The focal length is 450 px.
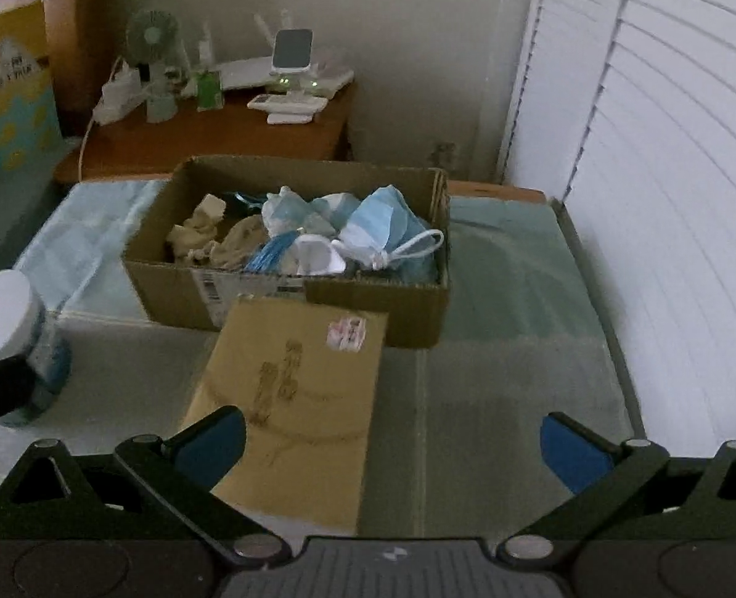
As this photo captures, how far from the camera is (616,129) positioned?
1.158ft

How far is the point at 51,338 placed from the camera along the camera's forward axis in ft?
0.902

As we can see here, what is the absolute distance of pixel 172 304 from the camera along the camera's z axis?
0.306m

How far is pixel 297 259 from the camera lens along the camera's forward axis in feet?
0.969

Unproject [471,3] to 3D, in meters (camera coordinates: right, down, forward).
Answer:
(0.193, -0.577, 0.744)

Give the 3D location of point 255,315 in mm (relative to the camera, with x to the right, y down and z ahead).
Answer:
(-65, 10, 259)

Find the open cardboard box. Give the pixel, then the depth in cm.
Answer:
(282, 298), 27.2 cm

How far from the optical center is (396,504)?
24.1 centimetres

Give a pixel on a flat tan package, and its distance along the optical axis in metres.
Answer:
(297,396), 0.222 metres

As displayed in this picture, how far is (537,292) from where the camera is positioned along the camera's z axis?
1.165ft

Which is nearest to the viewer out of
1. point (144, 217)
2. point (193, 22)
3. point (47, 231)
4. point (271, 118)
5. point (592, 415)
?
point (592, 415)

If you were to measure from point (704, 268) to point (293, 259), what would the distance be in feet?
0.868

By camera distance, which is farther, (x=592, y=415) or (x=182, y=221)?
(x=182, y=221)

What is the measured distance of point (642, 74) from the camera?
298 mm

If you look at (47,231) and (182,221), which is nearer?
(182,221)

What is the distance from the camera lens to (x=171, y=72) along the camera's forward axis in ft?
2.285

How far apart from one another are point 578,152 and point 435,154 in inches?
23.44

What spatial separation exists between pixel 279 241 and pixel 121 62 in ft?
2.353

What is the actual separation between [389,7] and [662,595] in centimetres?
94.7
